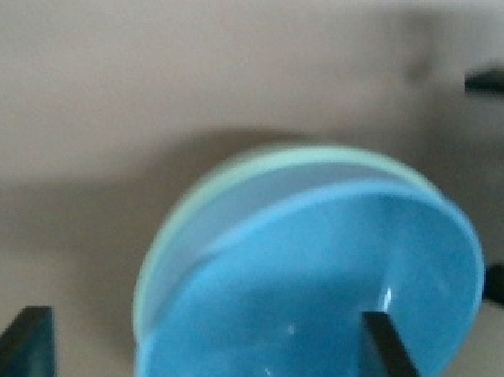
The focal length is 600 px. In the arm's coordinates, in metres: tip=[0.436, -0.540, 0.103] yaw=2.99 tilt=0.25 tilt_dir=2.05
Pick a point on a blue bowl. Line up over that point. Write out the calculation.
Blue bowl: pixel (309, 325)
Spot straight below the gripper: (184, 200)
Error right in the image ≈ 0.048 m
Error up in the image ≈ -0.048 m
Image right, in the arm's axes = (cos(yaw), sin(yaw)) = (cos(2.99), sin(2.99)) = (-0.989, 0.151)
Image up, in the arm's axes = (-sin(yaw), cos(yaw)) = (-0.151, -0.989)
Move = error right · image right + error up · image up = 0.048 · (-0.989, 0.151) + (-0.048) · (-0.151, -0.989) = (-0.040, 0.055) m
Target = tip + move = (0.436, -0.540) + (-0.040, 0.055) = (0.396, -0.485) m
Distance to move = √((-0.040)² + 0.055²) = 0.068 m
Lined up already (within 0.02 m)? 0.068 ≥ 0.02, so no
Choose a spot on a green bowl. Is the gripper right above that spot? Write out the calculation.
Green bowl: pixel (207, 203)
Spot straight below the gripper: (184, 200)
Error right in the image ≈ 0.005 m
Error up in the image ≈ 0.024 m
Image right, in the arm's axes = (cos(yaw), sin(yaw)) = (cos(2.99), sin(2.99)) = (-0.989, 0.151)
Image up, in the arm's axes = (-sin(yaw), cos(yaw)) = (-0.151, -0.989)
Move = error right · image right + error up · image up = 0.005 · (-0.989, 0.151) + 0.024 · (-0.151, -0.989) = (-0.009, -0.023) m
Target = tip + move = (0.436, -0.540) + (-0.009, -0.023) = (0.427, -0.563) m
Distance to move = √((-0.009)² + (-0.023)²) = 0.025 m
Lined up (within 0.02 m)? 0.025 ≥ 0.02, so no
